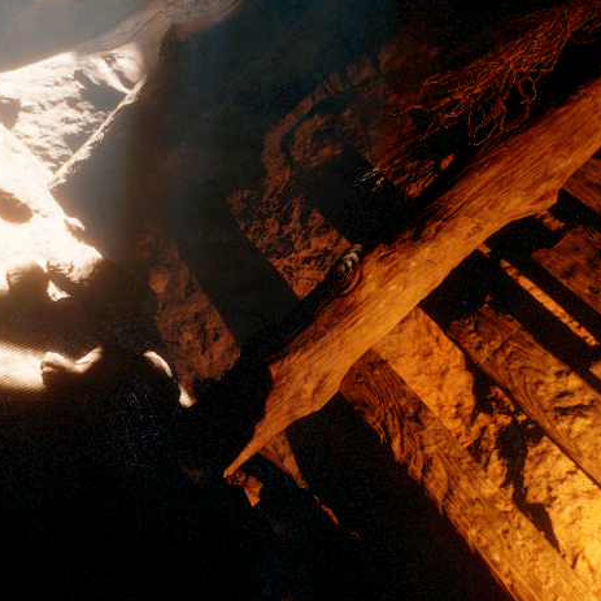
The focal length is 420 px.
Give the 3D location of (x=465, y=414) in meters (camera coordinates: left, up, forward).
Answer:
(-0.90, -0.63, 2.33)

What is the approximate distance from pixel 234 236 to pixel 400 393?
153 centimetres

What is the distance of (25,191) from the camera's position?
2351 mm

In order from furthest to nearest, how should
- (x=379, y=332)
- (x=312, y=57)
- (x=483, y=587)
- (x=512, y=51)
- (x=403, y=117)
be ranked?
1. (x=312, y=57)
2. (x=403, y=117)
3. (x=483, y=587)
4. (x=379, y=332)
5. (x=512, y=51)

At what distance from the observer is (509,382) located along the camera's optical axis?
1754 mm

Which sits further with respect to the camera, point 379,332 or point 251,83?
point 251,83

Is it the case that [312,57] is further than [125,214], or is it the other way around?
[125,214]

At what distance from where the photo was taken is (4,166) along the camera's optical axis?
2351 millimetres

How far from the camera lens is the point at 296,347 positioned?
5.62 feet

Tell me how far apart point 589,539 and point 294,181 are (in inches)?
95.8

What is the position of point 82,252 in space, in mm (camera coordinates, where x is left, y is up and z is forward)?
(1127, 248, 2090)

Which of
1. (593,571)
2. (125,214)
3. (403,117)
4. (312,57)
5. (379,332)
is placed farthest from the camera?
(125,214)

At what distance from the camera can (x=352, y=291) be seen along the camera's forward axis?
1651 millimetres

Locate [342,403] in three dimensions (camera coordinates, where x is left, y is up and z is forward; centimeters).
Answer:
(-24, -61, 250)

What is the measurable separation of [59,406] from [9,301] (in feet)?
1.82

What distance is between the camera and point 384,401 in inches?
73.6

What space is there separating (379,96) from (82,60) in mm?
2305

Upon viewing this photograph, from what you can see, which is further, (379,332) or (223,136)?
(223,136)

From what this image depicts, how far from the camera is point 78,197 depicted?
263 cm

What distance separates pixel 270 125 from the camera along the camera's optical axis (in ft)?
9.38

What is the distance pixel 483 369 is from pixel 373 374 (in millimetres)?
462

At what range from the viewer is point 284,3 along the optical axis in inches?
99.6

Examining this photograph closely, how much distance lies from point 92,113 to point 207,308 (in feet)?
5.64
